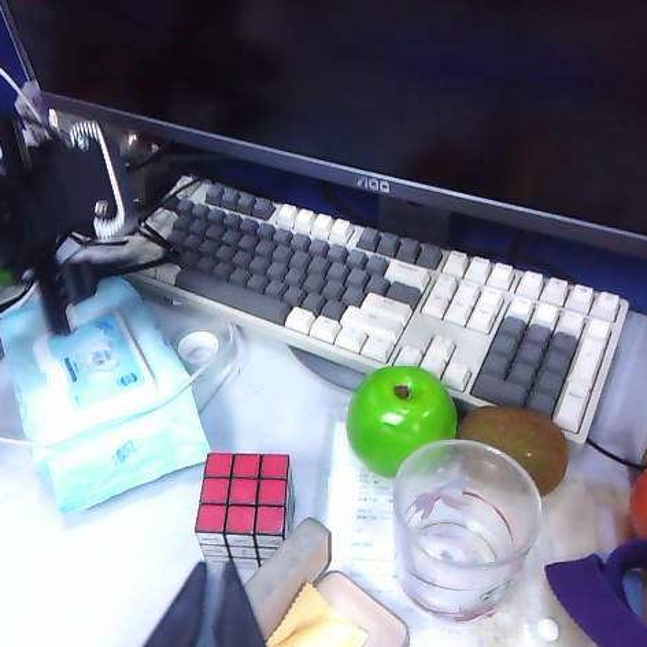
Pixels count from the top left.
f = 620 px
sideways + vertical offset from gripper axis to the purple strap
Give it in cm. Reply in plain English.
The sideways and vertical offset from the gripper's axis to the purple strap is 18 cm right and 22 cm down.

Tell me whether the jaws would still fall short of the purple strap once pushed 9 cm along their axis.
yes

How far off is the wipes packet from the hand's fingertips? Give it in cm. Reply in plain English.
Straight-line range from the fingertips to the wipes packet: 42 cm.

